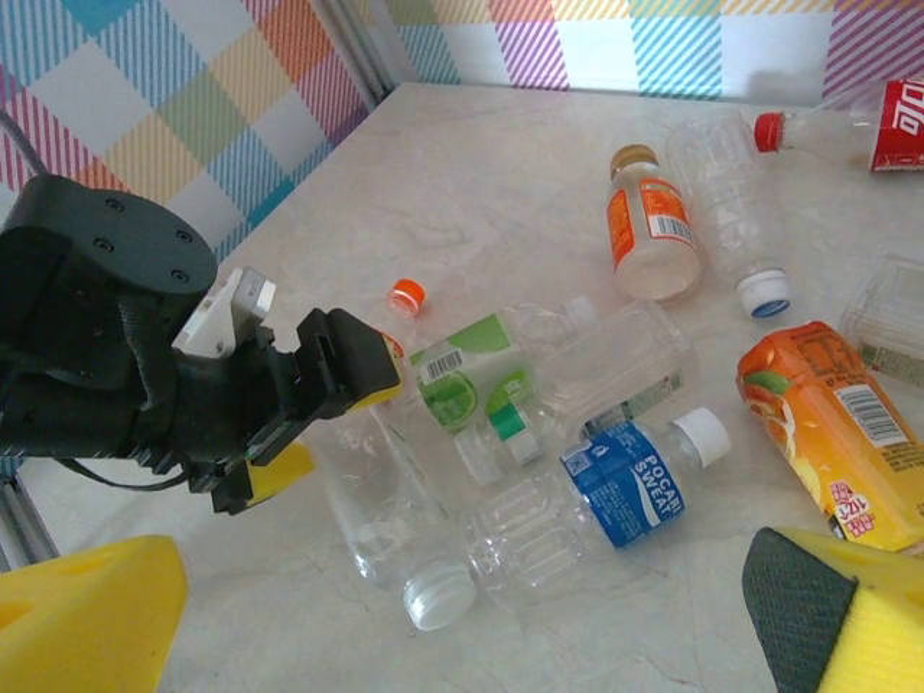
If you scatter-plot the objects' pixel coordinates on matplotlib's default y-up axes without inverting them, which of the orange juice bottle at x=822, y=433 or the amber bottle at x=653, y=225 is plotted higher?

The orange juice bottle

Suppose a sound pulse were emitted from the camera. Which would it hit sooner, the loose orange cap at x=410, y=298 or the blue-labelled bottle at x=622, y=485?

The blue-labelled bottle

Shifting my gaze from the blue-labelled bottle at x=622, y=485 to the loose orange cap at x=410, y=298 in this shot, do my eyes move right or left?

Left

Would a person facing the camera see the white cap at x=441, y=594 to the right of the blue-labelled bottle at x=622, y=485?

Yes

If you listed the objects in the order a Hebrew reader scans a line, which comes last, the white cap at x=441, y=594 or the amber bottle at x=653, y=225?

The white cap

If the white cap at x=441, y=594 is ranked as more distant from the camera than the loose orange cap at x=410, y=298, is that ranking wrong or correct?

Wrong

